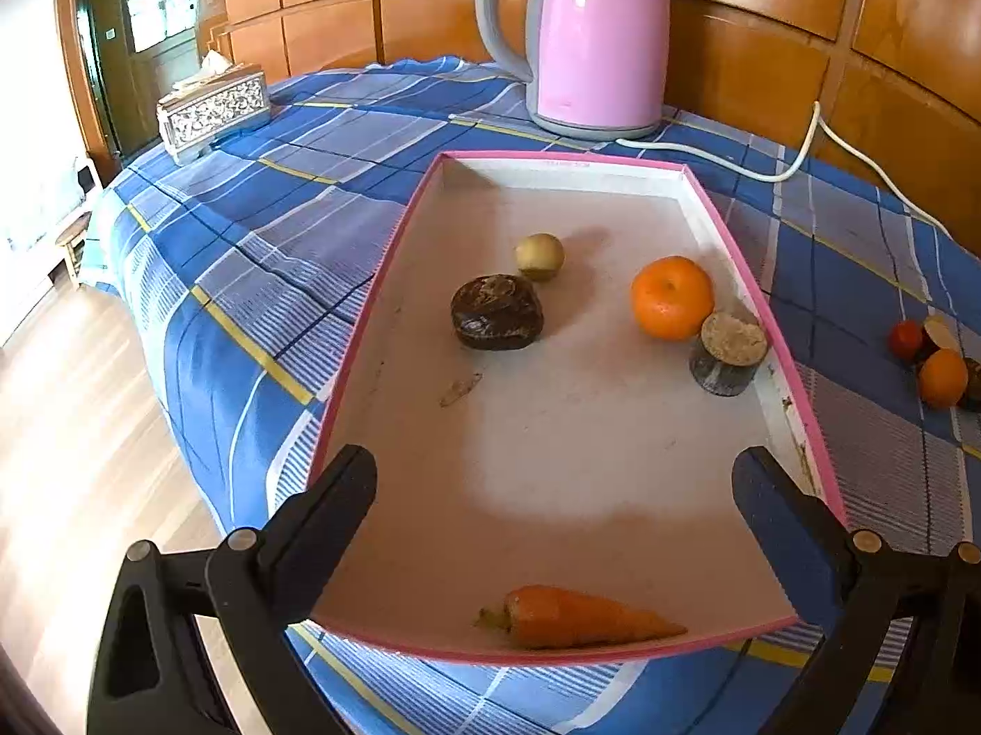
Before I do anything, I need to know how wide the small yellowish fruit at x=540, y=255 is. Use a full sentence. From the image, the width of the small yellowish fruit at x=540, y=255 is estimated at 0.027 m.
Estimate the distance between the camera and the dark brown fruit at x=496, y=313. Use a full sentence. The dark brown fruit at x=496, y=313 lies at roughly 0.190 m from the camera.
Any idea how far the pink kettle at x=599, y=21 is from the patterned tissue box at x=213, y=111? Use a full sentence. As the crow flies, the pink kettle at x=599, y=21 to the patterned tissue box at x=213, y=111 is 0.520 m.
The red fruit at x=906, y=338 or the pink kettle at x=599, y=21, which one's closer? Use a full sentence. Weighing the pink kettle at x=599, y=21 against the red fruit at x=906, y=338 for camera distance, the nearer is the red fruit.
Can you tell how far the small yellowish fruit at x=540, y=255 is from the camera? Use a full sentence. The depth of the small yellowish fruit at x=540, y=255 is 0.228 m.
